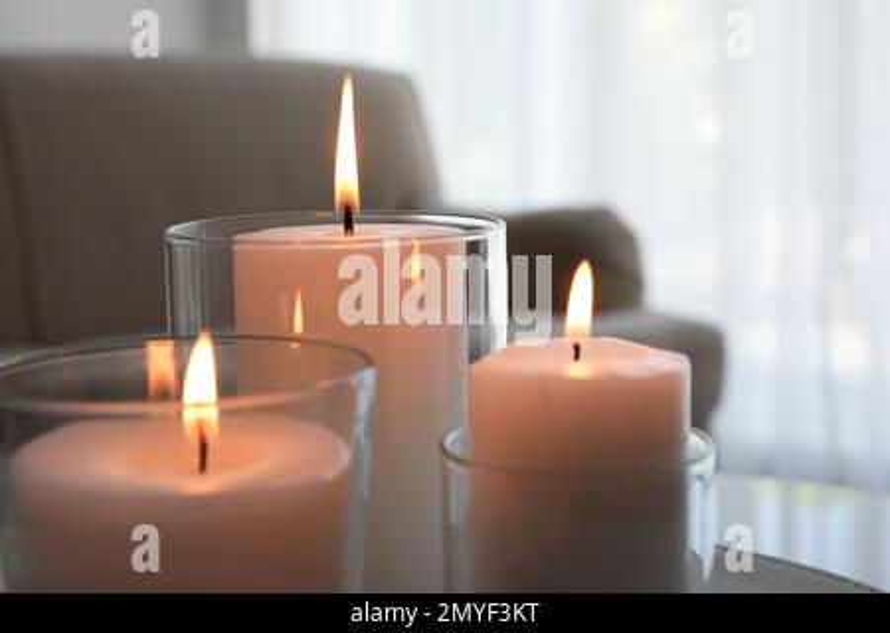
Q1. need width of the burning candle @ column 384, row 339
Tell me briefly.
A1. My estimate is 2.6 inches.

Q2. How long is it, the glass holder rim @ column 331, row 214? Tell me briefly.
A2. I'd put the glass holder rim @ column 331, row 214 at 4.4 inches.

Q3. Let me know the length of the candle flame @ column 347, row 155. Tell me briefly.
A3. It comes to about 1.7 inches.

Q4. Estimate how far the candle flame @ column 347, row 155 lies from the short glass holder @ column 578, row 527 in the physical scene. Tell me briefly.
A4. It comes to 7.0 inches.

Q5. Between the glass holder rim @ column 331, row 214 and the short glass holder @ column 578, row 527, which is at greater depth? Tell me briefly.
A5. The more distant is the glass holder rim.

